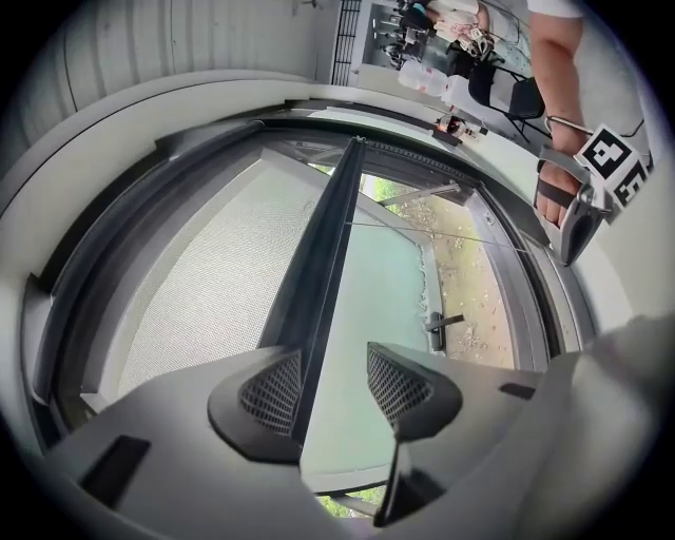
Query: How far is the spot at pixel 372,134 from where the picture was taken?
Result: Approximately 39.6 cm.
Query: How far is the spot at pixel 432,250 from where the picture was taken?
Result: Approximately 60.3 cm.
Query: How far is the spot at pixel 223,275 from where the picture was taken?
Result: Approximately 27.6 cm.
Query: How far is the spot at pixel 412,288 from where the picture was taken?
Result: Approximately 50.4 cm.
